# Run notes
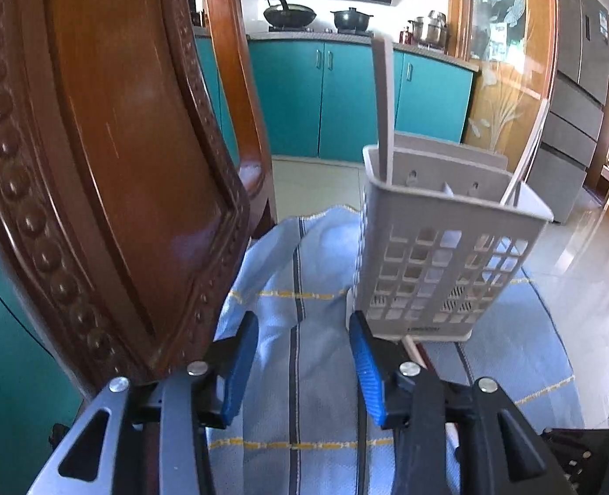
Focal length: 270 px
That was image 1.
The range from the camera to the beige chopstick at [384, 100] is 100 millimeters.
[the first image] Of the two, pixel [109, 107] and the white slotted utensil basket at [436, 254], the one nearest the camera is pixel [109, 107].
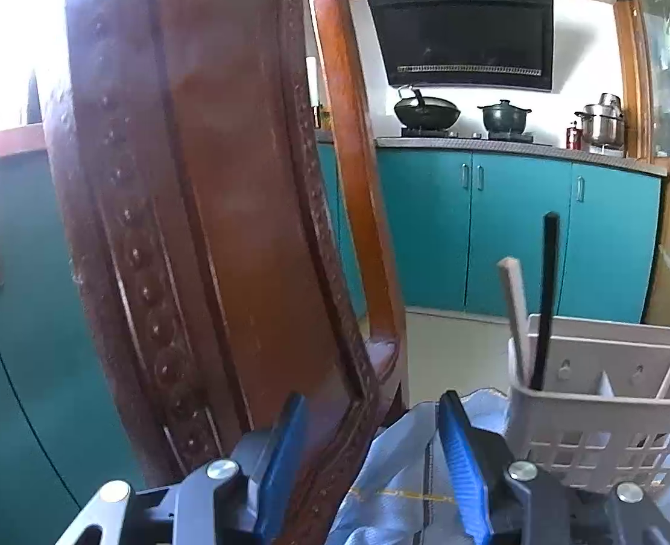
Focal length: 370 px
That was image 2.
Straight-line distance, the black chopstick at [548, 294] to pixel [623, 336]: 119 millimeters.
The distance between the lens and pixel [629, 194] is 1118 millimeters.
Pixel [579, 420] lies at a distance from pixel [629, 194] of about 1482 millimeters.
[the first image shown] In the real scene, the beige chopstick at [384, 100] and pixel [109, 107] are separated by 120 millimeters, point to point.
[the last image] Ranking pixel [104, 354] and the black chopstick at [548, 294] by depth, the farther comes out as the black chopstick at [548, 294].
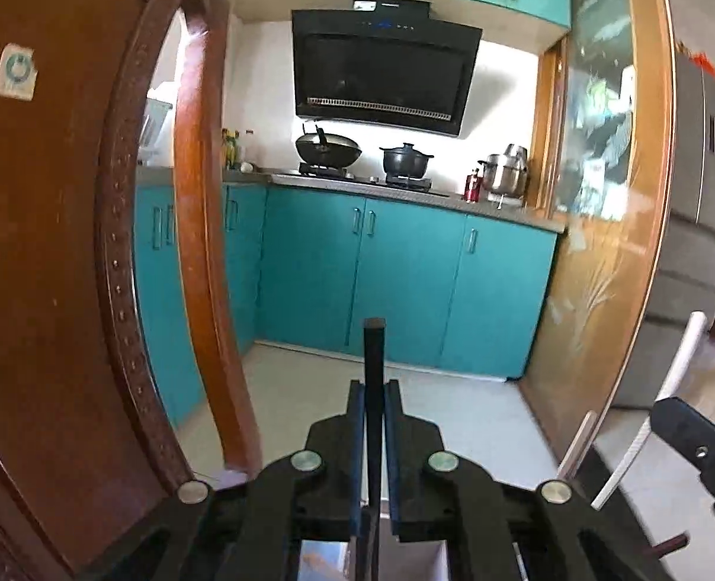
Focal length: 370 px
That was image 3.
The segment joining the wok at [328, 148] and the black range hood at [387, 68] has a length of 530 millimeters.
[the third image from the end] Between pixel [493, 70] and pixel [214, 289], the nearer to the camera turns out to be pixel [214, 289].
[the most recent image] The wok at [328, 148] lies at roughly 1516 millimeters from the camera.
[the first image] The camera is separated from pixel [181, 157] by 144 millimeters.
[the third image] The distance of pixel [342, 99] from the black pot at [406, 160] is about 509 millimeters.
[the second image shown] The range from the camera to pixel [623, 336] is 193 millimeters.
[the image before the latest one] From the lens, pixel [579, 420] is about 150 millimeters away.
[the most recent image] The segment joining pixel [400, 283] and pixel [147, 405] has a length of 1375 millimeters.
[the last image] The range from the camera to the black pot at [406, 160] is 1589 millimeters.
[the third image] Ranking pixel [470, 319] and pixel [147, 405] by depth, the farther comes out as pixel [470, 319].
